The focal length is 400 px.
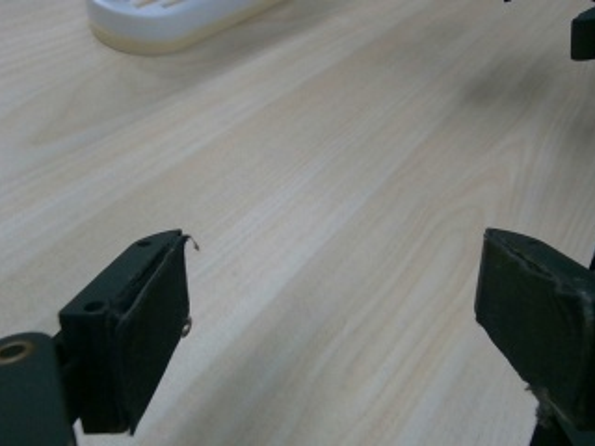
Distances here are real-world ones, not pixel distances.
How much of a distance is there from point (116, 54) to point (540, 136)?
27.1cm

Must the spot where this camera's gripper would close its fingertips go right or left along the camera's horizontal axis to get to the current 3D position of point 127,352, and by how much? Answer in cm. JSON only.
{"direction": "left", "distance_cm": 4.0}

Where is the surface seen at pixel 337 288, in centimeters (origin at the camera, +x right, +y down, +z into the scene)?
(1.7, 2.8, 16.9)

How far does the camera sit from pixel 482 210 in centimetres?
21.2

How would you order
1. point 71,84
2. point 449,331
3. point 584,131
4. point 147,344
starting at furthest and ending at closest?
1. point 584,131
2. point 71,84
3. point 449,331
4. point 147,344

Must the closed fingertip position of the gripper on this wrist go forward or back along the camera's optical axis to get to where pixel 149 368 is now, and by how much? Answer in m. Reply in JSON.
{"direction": "back", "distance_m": 0.037}

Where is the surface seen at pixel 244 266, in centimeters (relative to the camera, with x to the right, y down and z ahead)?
(-2.2, 1.8, 16.7)

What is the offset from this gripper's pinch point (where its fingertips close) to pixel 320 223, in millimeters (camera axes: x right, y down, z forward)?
(0, -6, 75)

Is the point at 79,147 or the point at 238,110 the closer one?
the point at 79,147

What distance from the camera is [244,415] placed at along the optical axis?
13.4 cm

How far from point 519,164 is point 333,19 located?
0.173 meters

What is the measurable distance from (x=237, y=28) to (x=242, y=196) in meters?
0.146

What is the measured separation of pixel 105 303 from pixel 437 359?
0.438ft

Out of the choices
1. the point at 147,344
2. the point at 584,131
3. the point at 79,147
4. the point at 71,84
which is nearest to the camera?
the point at 147,344

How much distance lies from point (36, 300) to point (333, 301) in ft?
0.361

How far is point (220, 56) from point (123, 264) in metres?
0.205

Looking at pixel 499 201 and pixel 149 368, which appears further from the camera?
pixel 499 201

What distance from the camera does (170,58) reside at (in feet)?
0.783

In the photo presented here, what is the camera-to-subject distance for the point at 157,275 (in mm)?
79

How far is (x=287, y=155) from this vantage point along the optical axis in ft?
0.687

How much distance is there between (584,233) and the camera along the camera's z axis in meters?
0.218

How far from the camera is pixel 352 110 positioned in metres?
0.241

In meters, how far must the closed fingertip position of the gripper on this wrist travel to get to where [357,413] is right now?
0.067

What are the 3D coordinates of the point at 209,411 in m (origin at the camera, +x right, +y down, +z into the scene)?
(-0.029, 0.062, 0.132)

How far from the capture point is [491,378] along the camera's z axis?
0.158 m

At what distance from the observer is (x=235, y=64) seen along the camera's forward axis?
0.248 meters

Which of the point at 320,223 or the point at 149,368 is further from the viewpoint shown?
the point at 320,223
